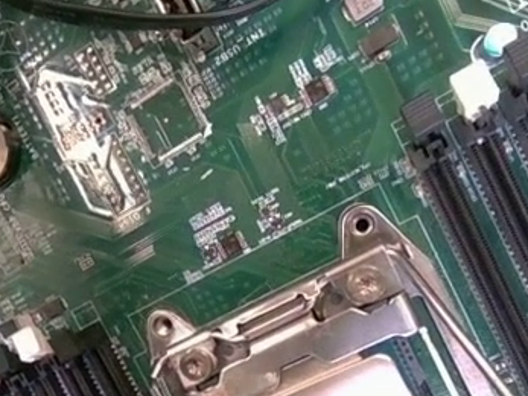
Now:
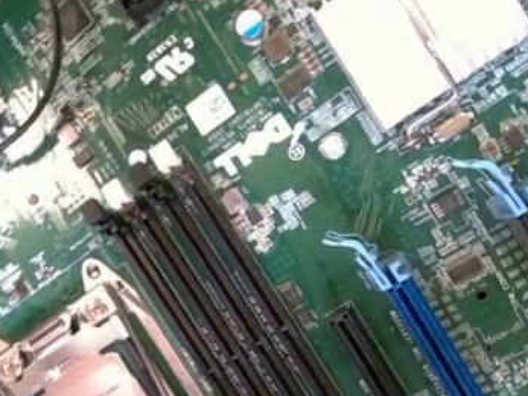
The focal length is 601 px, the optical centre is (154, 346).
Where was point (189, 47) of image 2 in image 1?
out of view
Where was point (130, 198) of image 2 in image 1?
[494, 99]
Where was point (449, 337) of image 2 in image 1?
out of view
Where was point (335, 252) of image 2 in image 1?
out of view
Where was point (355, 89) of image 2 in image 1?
out of view
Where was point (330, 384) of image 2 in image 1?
out of view
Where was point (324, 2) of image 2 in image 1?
out of view
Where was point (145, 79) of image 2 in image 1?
out of view
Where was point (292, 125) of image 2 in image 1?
out of view
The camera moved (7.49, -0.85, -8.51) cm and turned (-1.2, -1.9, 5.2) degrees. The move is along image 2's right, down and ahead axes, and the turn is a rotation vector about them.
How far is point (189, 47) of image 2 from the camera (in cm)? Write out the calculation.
Match in image 1: out of view, so can't triangulate
Depth by eye ~ 19.7 cm
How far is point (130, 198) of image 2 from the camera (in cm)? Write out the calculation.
Match in image 1: (494, 99)
Lens distortion: too large to triangulate
Depth by eye ~ 19.9 cm
